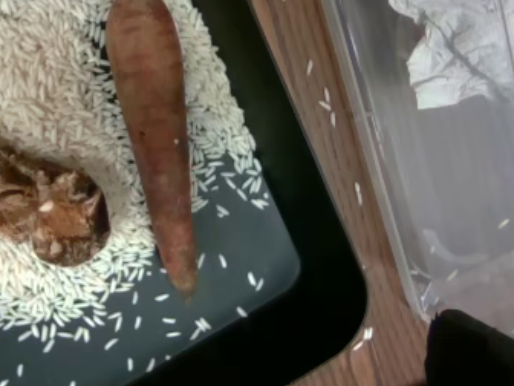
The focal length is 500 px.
<question>The carrot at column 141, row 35 — left of the gripper or not?</question>
<answer>Yes</answer>
<question>How far into the scene is the carrot, counting from the camera in mm?</question>
<answer>The camera is 173 millimeters from the carrot.</answer>
